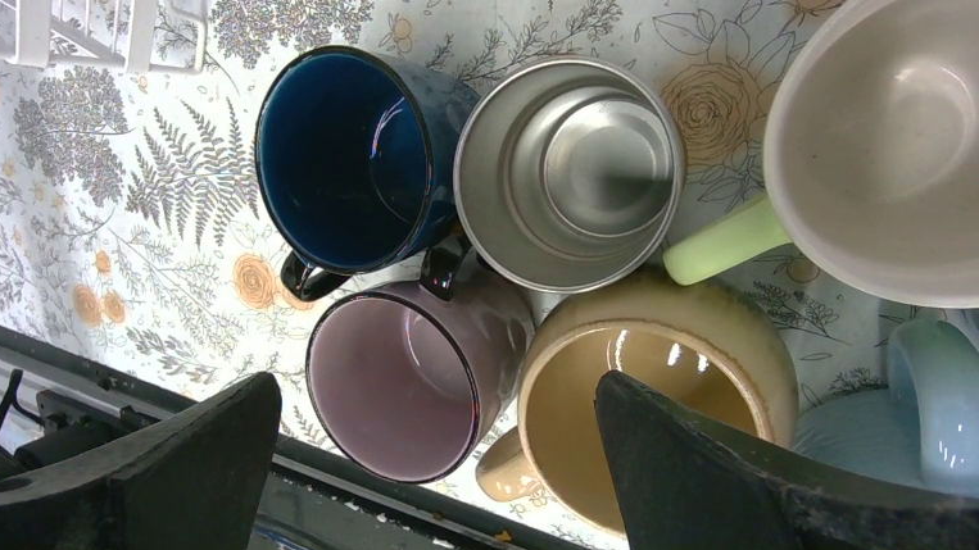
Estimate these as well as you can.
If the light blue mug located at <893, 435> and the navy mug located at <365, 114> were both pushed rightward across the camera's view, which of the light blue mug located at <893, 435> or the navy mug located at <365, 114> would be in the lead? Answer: The light blue mug.
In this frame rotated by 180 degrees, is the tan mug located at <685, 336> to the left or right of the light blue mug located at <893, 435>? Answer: Right.
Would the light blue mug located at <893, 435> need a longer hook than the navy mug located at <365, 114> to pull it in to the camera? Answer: No.
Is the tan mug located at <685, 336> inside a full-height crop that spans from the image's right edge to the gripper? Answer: Yes.
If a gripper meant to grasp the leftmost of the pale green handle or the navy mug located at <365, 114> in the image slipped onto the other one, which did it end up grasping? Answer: The pale green handle.
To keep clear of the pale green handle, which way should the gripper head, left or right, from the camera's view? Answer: Left.
